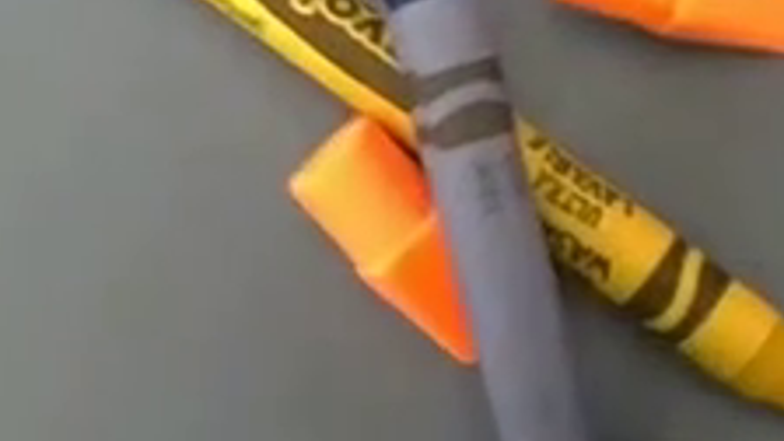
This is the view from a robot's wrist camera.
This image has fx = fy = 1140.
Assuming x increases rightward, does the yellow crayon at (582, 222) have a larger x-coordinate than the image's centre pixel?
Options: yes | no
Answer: yes
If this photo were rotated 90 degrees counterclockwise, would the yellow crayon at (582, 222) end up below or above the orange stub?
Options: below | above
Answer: above
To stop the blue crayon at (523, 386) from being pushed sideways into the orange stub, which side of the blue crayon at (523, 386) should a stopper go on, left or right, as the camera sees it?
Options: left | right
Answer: left
